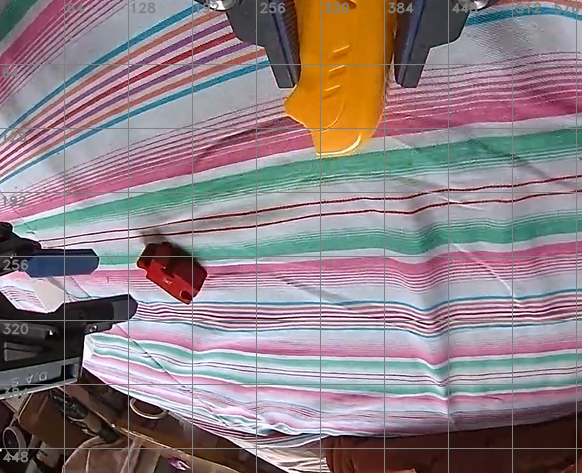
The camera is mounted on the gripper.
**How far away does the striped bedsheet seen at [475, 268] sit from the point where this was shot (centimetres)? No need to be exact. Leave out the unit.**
18

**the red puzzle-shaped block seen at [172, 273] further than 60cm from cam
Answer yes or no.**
no

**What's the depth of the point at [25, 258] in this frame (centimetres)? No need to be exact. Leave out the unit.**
21

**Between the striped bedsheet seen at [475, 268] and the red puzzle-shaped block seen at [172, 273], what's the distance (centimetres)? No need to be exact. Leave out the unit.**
18

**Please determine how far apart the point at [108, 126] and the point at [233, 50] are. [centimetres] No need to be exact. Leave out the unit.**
9

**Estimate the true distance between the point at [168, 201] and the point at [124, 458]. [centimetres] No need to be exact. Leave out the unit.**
164

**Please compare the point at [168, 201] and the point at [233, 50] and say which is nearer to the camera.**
point at [233, 50]

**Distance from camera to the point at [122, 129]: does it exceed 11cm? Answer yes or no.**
yes

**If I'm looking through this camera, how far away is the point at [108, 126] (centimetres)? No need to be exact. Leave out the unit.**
19

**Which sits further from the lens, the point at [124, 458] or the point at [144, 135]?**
point at [124, 458]

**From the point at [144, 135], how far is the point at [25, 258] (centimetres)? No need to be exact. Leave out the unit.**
12

